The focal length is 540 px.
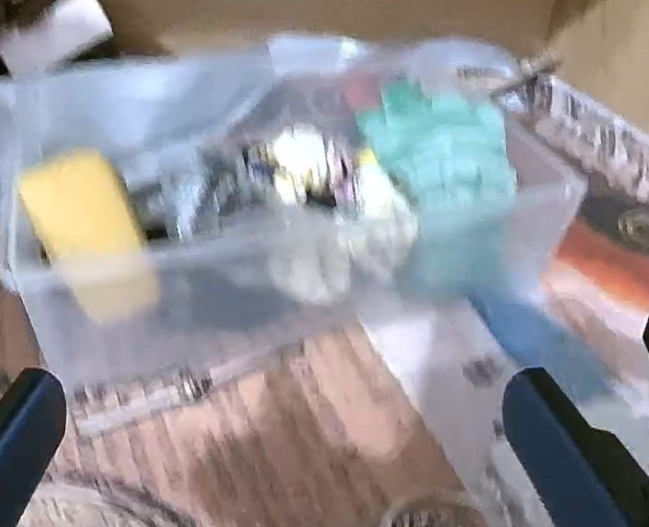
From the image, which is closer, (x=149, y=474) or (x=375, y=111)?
(x=149, y=474)

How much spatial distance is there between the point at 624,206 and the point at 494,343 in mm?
217

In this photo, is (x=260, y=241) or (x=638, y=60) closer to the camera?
(x=260, y=241)

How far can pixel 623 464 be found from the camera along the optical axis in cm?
7.5

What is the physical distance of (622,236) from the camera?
0.350 meters

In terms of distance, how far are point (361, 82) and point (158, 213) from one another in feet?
0.863

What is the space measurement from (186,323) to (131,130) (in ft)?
0.552

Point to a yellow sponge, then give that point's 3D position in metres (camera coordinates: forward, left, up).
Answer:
(86, 230), at (0.179, 0.084, 0.011)

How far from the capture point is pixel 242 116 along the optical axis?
372 millimetres

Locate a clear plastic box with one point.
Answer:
[540, 217]

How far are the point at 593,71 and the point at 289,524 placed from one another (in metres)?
0.473

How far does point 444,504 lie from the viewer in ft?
0.619

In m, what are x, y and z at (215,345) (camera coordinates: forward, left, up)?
(0.217, 0.044, -0.034)

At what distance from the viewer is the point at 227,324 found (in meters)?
0.208

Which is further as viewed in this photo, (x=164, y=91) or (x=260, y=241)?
(x=164, y=91)

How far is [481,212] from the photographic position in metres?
0.222

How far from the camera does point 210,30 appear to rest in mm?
388

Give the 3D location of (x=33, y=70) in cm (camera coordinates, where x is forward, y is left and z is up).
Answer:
(28.4, 17.9, 11.7)

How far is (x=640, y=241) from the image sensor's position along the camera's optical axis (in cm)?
34.8

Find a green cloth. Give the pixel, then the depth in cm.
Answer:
(438, 159), 25.1 cm
